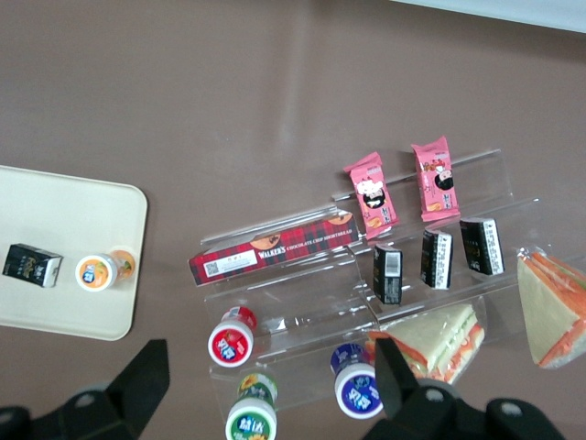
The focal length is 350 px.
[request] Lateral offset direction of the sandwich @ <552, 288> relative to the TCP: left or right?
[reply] right
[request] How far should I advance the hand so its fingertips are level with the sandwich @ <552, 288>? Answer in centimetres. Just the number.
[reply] 24.3
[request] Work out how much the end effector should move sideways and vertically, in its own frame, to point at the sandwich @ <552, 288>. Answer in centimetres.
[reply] right: 30.2, then down: 5.6
